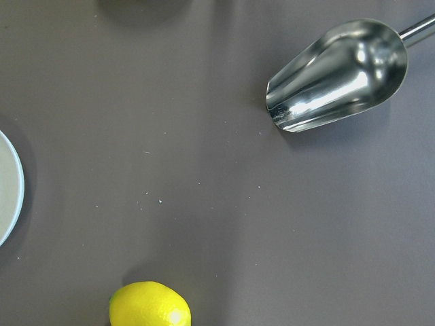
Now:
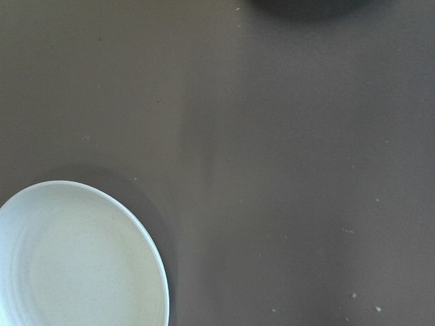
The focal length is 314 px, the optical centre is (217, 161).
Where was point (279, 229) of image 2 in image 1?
[107, 159]
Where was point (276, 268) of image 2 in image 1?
[103, 187]
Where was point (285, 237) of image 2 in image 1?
[111, 165]
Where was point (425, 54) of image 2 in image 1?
[201, 51]
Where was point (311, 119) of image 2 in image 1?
[134, 87]
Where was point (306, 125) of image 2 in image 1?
[130, 91]
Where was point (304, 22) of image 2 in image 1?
[134, 27]
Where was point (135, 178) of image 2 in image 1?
[13, 124]
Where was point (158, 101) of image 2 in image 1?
[36, 71]
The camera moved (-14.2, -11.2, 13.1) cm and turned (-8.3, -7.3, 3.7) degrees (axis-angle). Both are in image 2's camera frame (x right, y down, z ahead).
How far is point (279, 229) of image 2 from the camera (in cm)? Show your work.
Match in image 1: (107, 159)
Lens distortion: small
Without the rotation = (107, 159) rotated by (8.3, 7.3, -3.7) degrees = (148, 120)
Parallax in x = 148 - 279 = -131 px
Pixels from centre = 148 - 217 = -69 px
Depth = (focal length * move right - pixels from centre * move ahead) / parallax = (314 * (-14.2) - (-69) * 13.1) / (-131) = (-4458.8 - (-903.9)) / (-131) = -3554.9 / (-131) = 27.1 cm
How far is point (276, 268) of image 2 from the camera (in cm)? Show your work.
Match in image 1: (103, 187)
Lens distortion: small
Without the rotation = (103, 187) rotated by (8.3, 7.3, -3.7) degrees = (147, 147)
Parallax in x = 147 - 276 = -129 px
Pixels from centre = 147 - 217 = -70 px
Depth = (focal length * move right - pixels from centre * move ahead) / parallax = (314 * (-14.2) - (-70) * 13.1) / (-129) = (-4458.8 - (-917)) / (-129) = -3541.8 / (-129) = 27.5 cm
